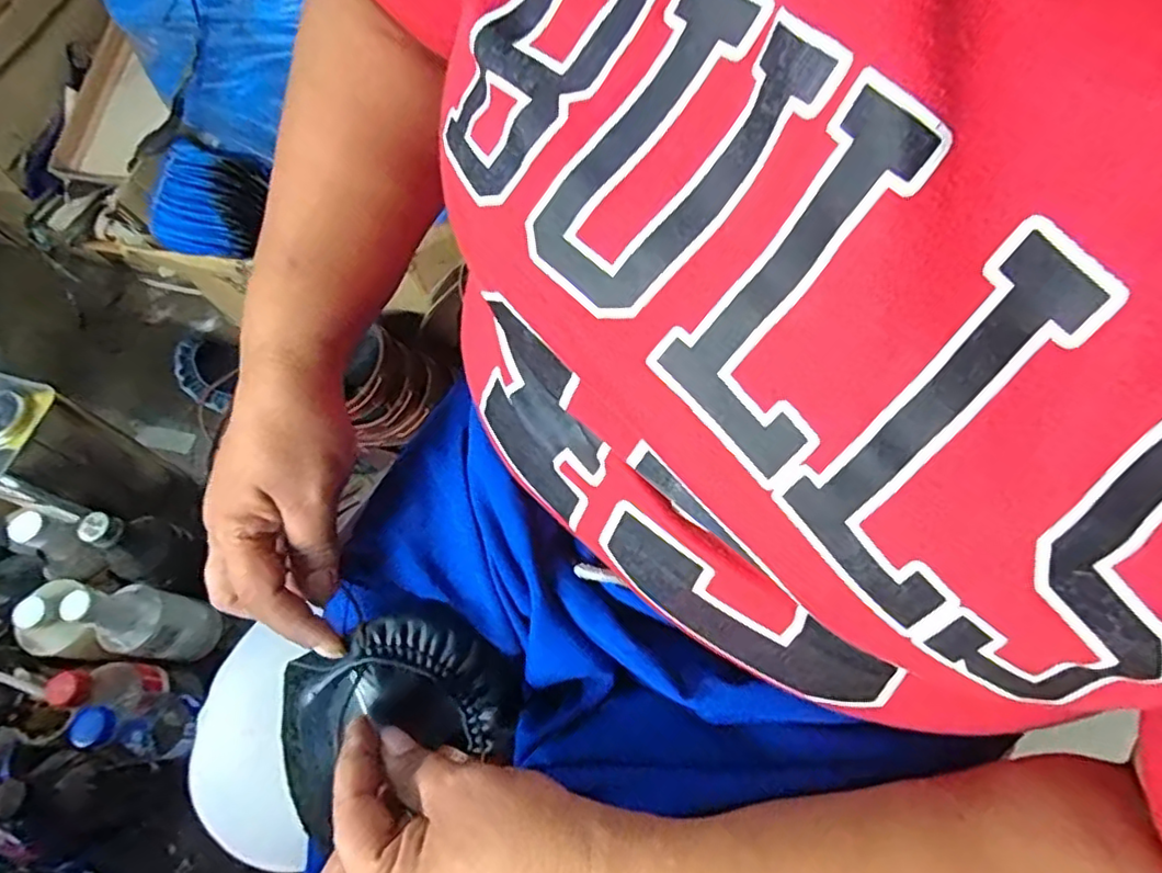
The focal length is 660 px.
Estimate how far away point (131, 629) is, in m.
0.663
